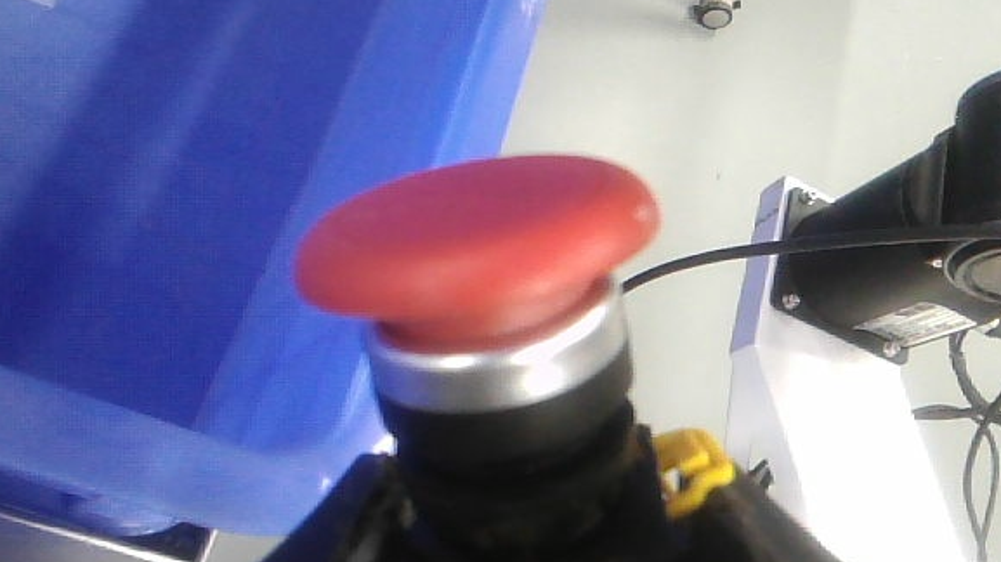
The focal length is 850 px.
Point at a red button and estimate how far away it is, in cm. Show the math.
Pixel: (476, 255)
Edge pixels: (297, 282), (655, 227)
Apparent span = √((655 - 297)² + (282 - 227)²) = 362 px
Actual span ≈ 3.8 cm
Depth = focal length · actual span / apparent span = 850 · 3.8 / 362 = 8.9 cm
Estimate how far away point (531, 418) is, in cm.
9.1
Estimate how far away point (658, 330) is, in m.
1.340
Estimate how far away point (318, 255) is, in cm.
8.8
